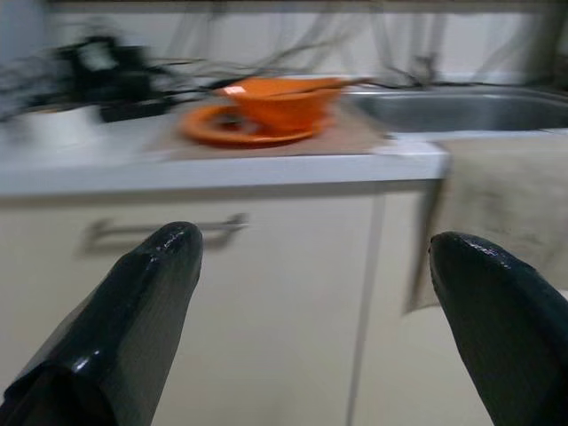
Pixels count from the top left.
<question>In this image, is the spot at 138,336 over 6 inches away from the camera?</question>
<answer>no</answer>
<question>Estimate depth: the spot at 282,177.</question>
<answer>Estimated at 17.8 inches.</answer>
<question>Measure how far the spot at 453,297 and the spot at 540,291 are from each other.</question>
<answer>It's about 0.9 inches.</answer>
